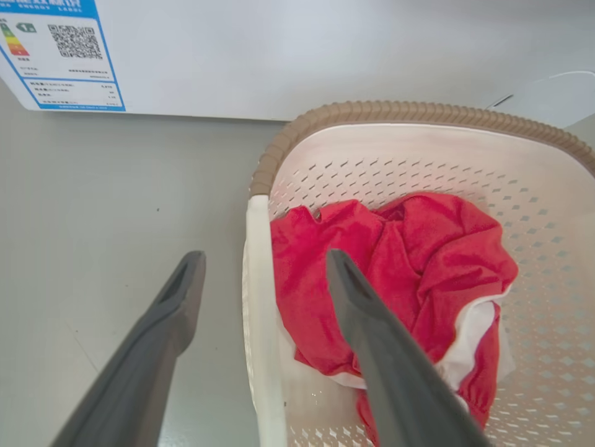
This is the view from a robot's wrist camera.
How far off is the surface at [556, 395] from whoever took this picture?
About 28.0 cm

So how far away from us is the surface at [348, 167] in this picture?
About 23.9 cm

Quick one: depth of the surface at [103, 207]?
About 27.8 cm

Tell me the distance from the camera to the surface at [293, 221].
About 26.2 cm

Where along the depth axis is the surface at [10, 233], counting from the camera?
About 25.2 cm

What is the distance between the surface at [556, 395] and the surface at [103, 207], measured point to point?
About 44.8 cm

